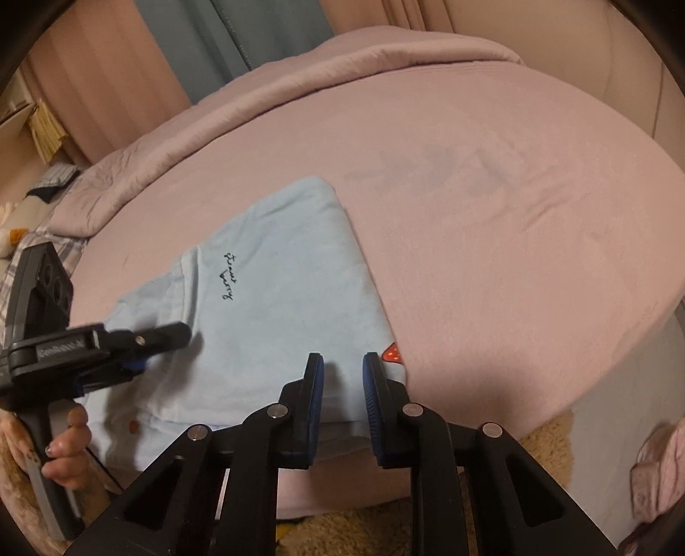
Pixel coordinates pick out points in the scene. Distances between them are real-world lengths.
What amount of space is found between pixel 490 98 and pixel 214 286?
1.388 feet

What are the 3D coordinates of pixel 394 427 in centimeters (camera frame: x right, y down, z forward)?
(1.6, 4.2, 7.2)

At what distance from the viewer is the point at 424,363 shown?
121 millimetres

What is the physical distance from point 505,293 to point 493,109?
0.950ft

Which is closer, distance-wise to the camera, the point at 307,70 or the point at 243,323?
the point at 243,323

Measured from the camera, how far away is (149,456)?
12.4cm

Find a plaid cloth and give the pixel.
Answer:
(70, 249)

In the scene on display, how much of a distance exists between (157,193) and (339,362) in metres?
0.56

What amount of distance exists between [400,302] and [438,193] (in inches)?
3.74

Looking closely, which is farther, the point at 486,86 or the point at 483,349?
the point at 486,86

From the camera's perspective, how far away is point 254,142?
1.237 feet

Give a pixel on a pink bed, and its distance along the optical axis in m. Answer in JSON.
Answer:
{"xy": [492, 223], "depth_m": 0.151}

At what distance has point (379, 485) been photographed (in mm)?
99

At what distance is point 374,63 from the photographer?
0.42 metres

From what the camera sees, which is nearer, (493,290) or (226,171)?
(493,290)

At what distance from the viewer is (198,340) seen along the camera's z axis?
15.8cm

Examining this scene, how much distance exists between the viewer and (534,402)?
92 mm

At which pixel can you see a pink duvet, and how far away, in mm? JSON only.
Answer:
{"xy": [300, 86], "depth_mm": 446}

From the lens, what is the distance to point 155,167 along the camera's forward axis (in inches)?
20.20

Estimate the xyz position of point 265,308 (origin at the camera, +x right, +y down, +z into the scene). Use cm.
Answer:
(-4.6, 1.1, 15.3)

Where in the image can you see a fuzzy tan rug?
[548,445]
